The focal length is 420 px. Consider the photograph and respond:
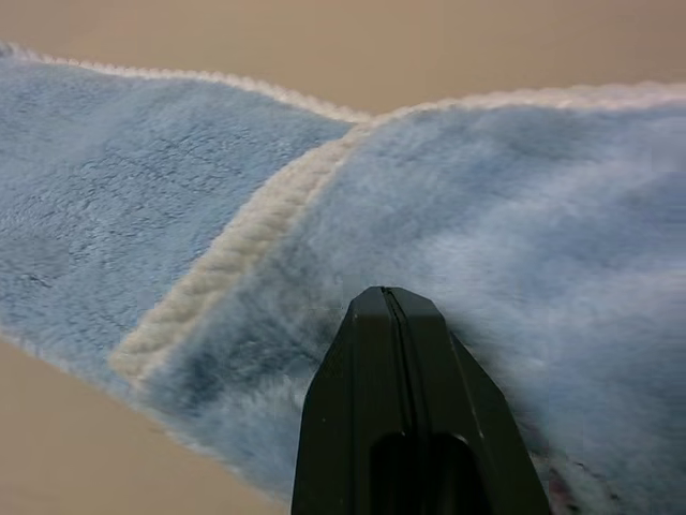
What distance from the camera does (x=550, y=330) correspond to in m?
0.08

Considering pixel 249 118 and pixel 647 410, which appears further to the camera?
pixel 249 118

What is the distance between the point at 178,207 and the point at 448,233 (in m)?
0.07

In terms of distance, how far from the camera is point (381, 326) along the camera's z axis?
0.07 m

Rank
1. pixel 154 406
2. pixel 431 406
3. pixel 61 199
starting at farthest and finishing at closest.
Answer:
1. pixel 61 199
2. pixel 154 406
3. pixel 431 406

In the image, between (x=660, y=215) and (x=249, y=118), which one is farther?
(x=249, y=118)

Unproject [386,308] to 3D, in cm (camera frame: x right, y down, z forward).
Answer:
(0.9, 1.0, 7.9)

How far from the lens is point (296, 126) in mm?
118

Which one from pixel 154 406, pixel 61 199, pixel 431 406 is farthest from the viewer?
pixel 61 199

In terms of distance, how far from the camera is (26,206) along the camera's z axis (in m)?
0.13

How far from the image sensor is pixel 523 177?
3.68 inches

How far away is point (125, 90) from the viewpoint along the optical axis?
0.15 meters

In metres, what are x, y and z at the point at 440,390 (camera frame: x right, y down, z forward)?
(0.015, 0.020, 0.064)

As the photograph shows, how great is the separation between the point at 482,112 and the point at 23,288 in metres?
0.13

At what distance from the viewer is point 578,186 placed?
0.292 ft

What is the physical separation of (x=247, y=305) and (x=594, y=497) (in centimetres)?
7.2

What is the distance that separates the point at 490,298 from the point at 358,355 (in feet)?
0.11

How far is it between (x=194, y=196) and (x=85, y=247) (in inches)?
1.27

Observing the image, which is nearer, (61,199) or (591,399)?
(591,399)

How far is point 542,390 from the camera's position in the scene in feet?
0.26

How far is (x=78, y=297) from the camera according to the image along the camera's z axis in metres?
0.11

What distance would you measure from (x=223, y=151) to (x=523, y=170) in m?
0.08

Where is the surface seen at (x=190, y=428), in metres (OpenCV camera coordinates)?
(-0.030, 0.034, 0.085)
